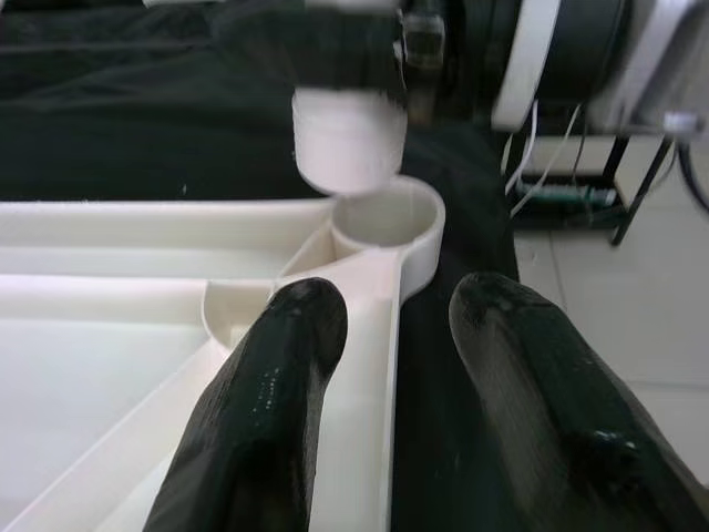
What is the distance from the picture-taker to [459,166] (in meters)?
0.315

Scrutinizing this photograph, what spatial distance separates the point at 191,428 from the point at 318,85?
4.46 inches

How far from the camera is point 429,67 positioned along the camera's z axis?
0.127 m

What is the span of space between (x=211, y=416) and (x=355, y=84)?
4.29 inches

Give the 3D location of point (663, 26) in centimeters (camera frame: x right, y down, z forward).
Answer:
(7.6, -6.0, 11.1)

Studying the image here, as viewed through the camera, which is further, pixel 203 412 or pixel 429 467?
pixel 429 467

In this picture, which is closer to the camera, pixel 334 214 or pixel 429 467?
pixel 429 467

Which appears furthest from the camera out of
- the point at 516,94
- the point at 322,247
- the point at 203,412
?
the point at 322,247

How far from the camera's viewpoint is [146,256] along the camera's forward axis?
0.256 metres

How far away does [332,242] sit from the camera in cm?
23.0

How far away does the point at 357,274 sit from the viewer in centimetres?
20.6

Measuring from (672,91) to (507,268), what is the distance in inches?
5.29

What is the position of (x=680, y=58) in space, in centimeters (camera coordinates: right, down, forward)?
(8.4, -5.4, 11.7)

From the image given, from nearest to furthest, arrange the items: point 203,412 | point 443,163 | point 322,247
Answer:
1. point 203,412
2. point 322,247
3. point 443,163

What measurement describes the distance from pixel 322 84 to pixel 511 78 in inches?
2.21

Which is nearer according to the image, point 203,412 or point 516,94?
point 203,412

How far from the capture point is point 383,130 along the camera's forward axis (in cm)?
16.0

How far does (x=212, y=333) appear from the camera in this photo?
197mm

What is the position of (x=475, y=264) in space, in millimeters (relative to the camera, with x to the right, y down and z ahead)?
(64, -1, 249)

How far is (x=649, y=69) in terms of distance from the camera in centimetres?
12.0

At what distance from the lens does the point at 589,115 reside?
134 mm

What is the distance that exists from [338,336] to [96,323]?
0.191m

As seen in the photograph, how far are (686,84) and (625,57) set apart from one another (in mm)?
20
